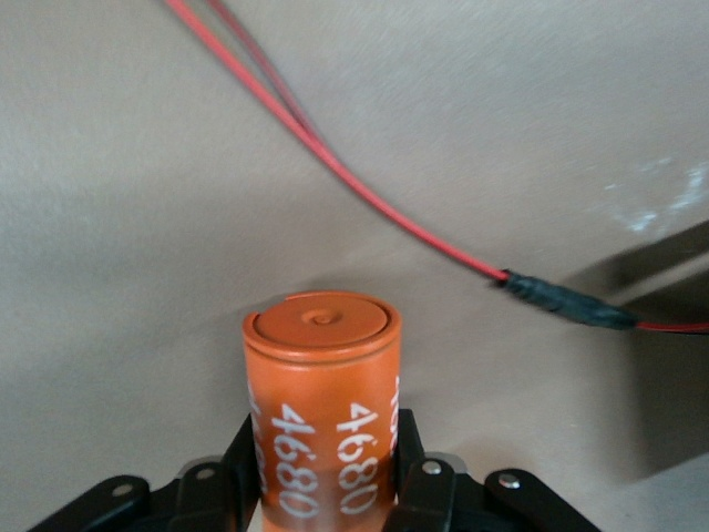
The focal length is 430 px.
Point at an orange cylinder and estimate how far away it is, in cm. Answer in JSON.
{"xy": [321, 349], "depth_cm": 10.7}
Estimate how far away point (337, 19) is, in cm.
12.8
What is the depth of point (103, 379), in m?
0.149
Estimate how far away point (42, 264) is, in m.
0.135
